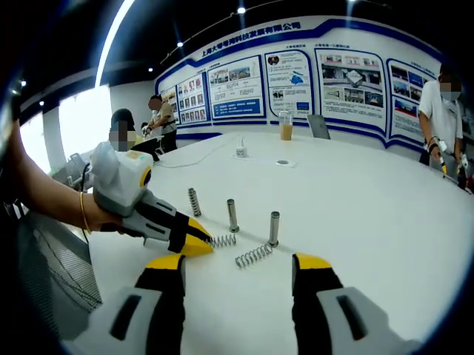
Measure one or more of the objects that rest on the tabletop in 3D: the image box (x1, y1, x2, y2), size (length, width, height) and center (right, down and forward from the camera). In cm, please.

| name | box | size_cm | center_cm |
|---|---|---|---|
| metal pin | [267, 212, 280, 248] | [1.3, 0.9, 5.7] | [4.9, 7.4, 20.0] |

